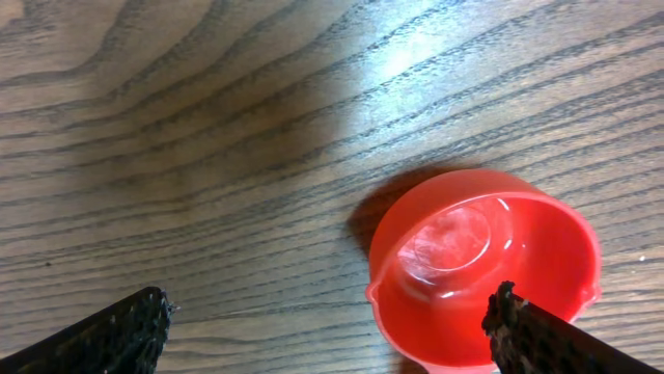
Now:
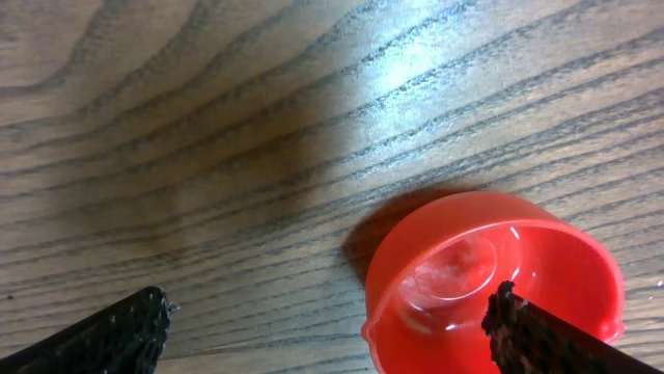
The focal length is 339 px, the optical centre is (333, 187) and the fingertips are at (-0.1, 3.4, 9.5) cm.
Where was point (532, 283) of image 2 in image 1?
[522, 254]
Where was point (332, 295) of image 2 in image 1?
[338, 265]
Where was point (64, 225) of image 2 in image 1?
[95, 199]
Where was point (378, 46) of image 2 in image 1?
[383, 34]
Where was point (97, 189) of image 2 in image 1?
[124, 166]
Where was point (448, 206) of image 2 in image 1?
[445, 182]
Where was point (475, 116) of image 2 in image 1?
[472, 101]
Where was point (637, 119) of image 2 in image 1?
[624, 104]
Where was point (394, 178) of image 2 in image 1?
[397, 157]
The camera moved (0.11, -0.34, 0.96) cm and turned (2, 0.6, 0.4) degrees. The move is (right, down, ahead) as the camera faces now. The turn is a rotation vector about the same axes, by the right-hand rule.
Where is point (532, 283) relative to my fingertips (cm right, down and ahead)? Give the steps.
Match in image 1: (522, 254)
Lens distortion: small
With the camera's turn undone = (522, 254) rotated by (-2, -0.6, -0.4) degrees = (519, 265)
Shift in y = 265 − 283 = -18 px
Pixels from centre = 265 − 187 = 78 px
Depth = (focal length × move down − pixels from centre × move ahead) ÷ shift = (339 × (-0.34) − 78 × 0.96) ÷ (-18) = (-115.26 − 74.88) ÷ (-18) = -190.14 ÷ (-18) = 10.6 cm
Right of the camera = (x − centre x) × depth ÷ focal length = (532 − 333) × 10.6 ÷ 339 = 6.2 cm
Down from the camera = (y − centre y) × depth ÷ focal length = (283 − 187) × 10.6 ÷ 339 = 3.0 cm
From the fingertips = (right, down, depth) − fingertips = (6.2, 3.0, 10.6) − (-0.1, 3.4, 9.5) = (6.3, -0.4, 1.1) cm
Between the fingers? no
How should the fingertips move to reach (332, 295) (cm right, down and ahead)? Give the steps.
Match in image 1: (338, 265)
Lens distortion: small
With the camera's turn undone = (338, 265) rotated by (-2, -0.6, -0.4) degrees = (335, 278)
Shift in y = 278 − 295 = -17 px
Pixels from centre = 278 − 187 = 91 px
Depth = (focal length × move down − pixels from centre × move ahead) ÷ shift = (339 × (-0.34) − 91 × 0.96) ÷ (-17) = (-115.26 − 87.36) ÷ (-17) = -202.62 ÷ (-17) = 11.9 cm
Right of the camera = (x − centre x) × depth ÷ focal length = (332 − 333) × 11.9 ÷ 339 = 0.0 cm
Down from the camera = (y − centre y) × depth ÷ focal length = (295 − 187) × 11.9 ÷ 339 = 3.8 cm
From the fingertips = (right, down, depth) − fingertips = (0.0, 3.8, 11.9) − (-0.1, 3.4, 9.5) = (0.1, 0.4, 2.4) cm
Between the fingers? no
